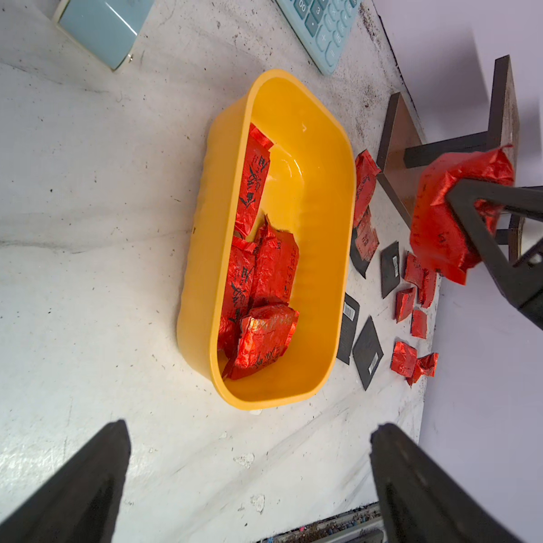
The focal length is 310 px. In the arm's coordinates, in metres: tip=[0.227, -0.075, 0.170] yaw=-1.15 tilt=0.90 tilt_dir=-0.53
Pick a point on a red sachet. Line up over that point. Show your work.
Red sachet: pixel (269, 325)
Going straight down, the gripper lands at: (87, 350)
Offset right in the picture ≈ 0.130 m
Offset up in the picture ≈ 0.005 m
Picture right, in the arm's axes = (cos(yaw), sin(yaw)) = (cos(-1.15), sin(-1.15)) = (0.408, -0.913)
Picture up, in the arm's axes = (-sin(yaw), cos(yaw)) = (0.913, 0.408)
Move = offset right × picture right + offset up × picture up = 0.130 × (0.408, -0.913) + 0.005 × (0.913, 0.408) = (0.058, -0.117) m
New position = tip + move = (0.227, -0.075) + (0.058, -0.117) = (0.285, -0.192) m
Distance to move = √(0.058² + (-0.117)²) = 0.131 m
Lined up already (within 0.02 m)? 0.131 ≥ 0.02, so no
